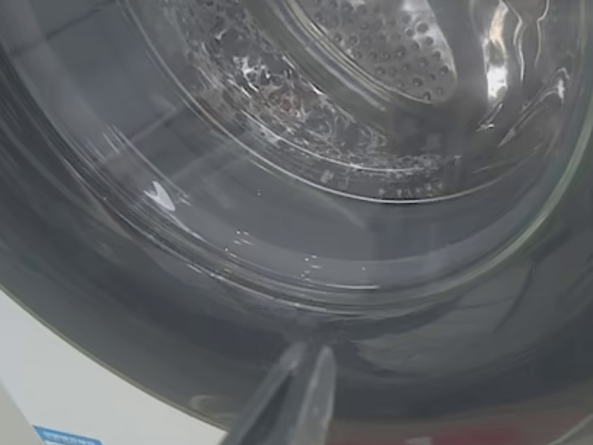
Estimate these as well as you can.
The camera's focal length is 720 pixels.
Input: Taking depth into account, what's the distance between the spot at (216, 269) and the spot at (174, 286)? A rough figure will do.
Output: 0.02 m
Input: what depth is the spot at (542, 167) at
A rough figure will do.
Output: 0.29 m
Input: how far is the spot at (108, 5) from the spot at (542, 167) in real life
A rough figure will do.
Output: 0.22 m
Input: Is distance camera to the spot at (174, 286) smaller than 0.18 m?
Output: No
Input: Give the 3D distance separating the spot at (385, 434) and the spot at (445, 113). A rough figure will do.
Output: 0.17 m
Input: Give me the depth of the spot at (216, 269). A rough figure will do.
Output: 0.41 m
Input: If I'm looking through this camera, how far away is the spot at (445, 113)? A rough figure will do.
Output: 0.37 m
